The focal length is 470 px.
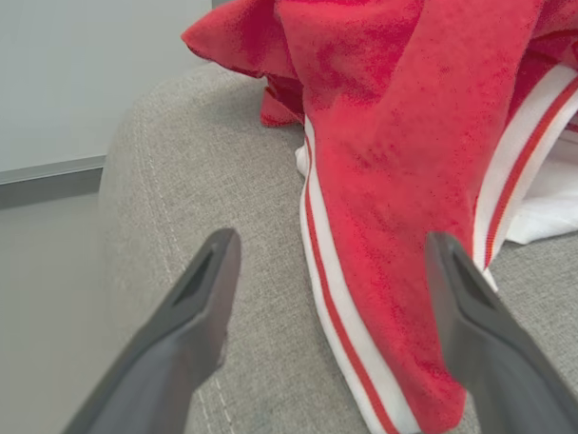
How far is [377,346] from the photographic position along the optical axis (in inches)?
5.71

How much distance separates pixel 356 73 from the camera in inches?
6.68

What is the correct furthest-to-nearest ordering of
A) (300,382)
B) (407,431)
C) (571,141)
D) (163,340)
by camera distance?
1. (571,141)
2. (300,382)
3. (407,431)
4. (163,340)

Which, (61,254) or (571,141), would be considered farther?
(61,254)

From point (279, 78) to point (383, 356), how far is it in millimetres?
149

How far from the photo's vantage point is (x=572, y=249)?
0.20 metres

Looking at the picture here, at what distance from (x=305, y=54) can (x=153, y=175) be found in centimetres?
12.1

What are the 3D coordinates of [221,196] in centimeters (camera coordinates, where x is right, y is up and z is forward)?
(-3.3, 1.0, 23.4)

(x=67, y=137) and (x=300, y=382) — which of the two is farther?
(x=67, y=137)

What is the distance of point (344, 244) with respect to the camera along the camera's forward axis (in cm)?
15.2

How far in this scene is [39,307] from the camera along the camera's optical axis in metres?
0.57

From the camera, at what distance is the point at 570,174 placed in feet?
0.66

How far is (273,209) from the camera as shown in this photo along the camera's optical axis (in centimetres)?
22.2

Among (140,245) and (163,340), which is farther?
(140,245)

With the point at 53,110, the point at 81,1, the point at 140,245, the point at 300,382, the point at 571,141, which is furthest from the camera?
the point at 53,110

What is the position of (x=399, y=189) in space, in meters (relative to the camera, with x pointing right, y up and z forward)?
(0.034, 0.008, 0.140)

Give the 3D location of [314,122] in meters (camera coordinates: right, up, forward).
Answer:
(0.011, 0.040, 0.196)

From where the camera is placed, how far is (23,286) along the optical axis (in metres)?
0.58

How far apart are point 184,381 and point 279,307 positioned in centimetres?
10.9

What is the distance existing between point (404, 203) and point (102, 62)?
20.67 inches

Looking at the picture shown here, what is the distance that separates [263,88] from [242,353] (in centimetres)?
16.9

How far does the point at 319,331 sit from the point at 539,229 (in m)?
0.11

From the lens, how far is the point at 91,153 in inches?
25.79
